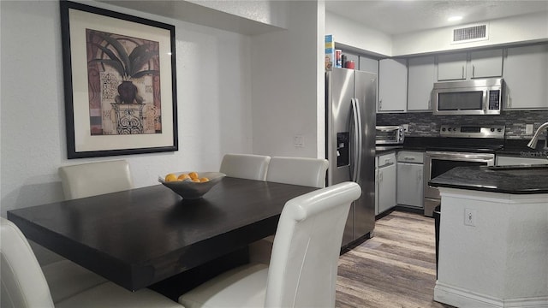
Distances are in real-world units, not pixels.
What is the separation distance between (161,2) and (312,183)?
1589mm

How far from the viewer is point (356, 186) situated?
1601 mm

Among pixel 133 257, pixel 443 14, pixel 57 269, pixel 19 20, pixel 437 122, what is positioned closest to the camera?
pixel 133 257

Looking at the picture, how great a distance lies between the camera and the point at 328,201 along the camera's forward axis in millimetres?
1367

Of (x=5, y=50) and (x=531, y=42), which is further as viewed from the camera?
(x=531, y=42)

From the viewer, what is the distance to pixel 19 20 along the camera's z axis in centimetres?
214

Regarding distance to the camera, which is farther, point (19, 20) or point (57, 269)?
point (19, 20)

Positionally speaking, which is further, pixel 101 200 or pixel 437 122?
pixel 437 122

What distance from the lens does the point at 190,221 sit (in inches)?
62.9

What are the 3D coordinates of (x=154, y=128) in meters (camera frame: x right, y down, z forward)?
(-0.91, -0.19, 2.87)

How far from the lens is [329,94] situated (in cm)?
339

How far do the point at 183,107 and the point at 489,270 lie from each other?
2.47m

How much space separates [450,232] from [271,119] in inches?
72.4

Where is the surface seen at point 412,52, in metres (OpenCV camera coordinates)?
(1.83, -1.35, 4.98)

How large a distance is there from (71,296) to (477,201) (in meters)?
2.27

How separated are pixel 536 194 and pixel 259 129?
2285 millimetres

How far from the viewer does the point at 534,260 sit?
228cm

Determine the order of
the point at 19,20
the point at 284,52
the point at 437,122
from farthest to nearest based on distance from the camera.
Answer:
1. the point at 437,122
2. the point at 284,52
3. the point at 19,20

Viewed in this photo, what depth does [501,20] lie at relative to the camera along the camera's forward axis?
4281 mm

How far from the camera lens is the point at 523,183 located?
2.34m

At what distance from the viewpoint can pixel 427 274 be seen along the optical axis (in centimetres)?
303

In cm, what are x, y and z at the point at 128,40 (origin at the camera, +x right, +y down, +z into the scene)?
(-102, -80, 265)

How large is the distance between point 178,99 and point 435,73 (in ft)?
11.6
